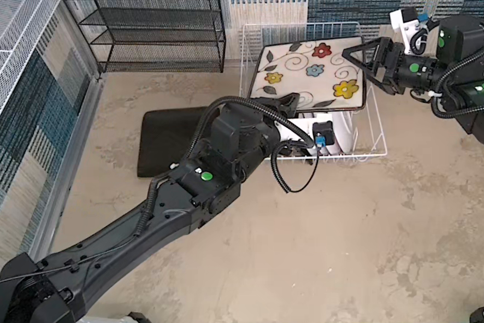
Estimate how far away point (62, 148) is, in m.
1.090
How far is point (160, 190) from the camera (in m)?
0.537
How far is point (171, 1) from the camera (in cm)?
111.0
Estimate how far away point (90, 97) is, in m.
1.214
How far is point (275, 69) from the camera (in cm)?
81.9
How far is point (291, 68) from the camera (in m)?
0.810
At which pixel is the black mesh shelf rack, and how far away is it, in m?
(137, 10), 1.125 m
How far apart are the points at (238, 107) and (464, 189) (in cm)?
66.1
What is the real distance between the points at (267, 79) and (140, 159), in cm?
41.4
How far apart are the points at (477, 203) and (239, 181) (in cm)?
64.0
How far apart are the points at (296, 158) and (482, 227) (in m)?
0.433
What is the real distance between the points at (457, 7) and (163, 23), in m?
0.815
